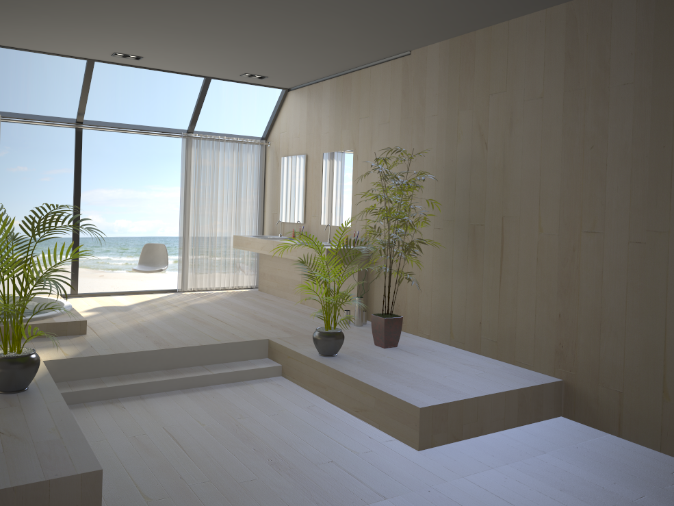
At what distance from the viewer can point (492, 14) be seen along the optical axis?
15.3ft

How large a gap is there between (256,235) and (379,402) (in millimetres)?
4292

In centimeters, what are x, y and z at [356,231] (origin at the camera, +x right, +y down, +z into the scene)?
(22, -24, 666)

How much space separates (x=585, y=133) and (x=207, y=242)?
523 cm

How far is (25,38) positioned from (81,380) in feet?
11.4

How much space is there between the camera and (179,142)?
17.7m

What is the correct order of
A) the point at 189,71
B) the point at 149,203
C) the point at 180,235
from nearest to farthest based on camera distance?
the point at 189,71 → the point at 180,235 → the point at 149,203

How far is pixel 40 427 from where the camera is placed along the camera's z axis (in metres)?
3.21

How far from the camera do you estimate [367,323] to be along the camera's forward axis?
6.36 metres

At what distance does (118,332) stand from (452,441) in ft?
10.5

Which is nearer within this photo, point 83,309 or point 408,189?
point 408,189

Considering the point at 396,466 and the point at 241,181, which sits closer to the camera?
the point at 396,466

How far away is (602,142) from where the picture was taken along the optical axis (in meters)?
4.14

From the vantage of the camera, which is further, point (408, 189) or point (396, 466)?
point (408, 189)

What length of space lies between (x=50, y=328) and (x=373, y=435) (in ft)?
9.88

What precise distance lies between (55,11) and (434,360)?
14.0 feet

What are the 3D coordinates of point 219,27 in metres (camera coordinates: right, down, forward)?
(-1.04, -2.00, 5.25)

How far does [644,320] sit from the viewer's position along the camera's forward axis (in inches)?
155

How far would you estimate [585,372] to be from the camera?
14.2 ft

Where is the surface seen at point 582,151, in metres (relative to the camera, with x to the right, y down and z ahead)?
(1.74, -0.72, 4.27)

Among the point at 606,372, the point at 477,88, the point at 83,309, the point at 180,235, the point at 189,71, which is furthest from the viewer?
the point at 180,235

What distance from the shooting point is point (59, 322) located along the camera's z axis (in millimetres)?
5278

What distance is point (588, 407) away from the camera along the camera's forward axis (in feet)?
14.1
